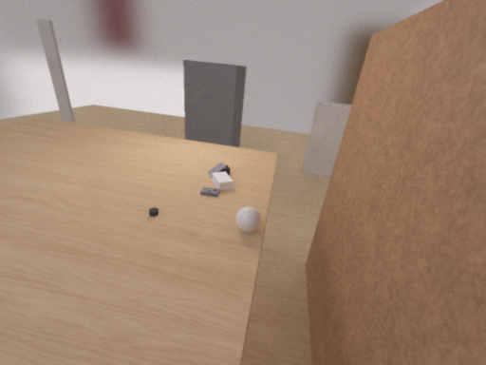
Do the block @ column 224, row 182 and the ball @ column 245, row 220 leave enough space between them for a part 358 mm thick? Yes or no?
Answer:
No.
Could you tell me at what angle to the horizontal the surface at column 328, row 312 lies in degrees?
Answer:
90°.
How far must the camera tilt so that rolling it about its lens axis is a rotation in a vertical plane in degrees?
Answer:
26°.
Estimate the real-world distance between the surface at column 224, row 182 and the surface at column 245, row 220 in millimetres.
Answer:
252 mm.
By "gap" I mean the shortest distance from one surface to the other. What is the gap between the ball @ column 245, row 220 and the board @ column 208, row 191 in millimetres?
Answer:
154 mm.
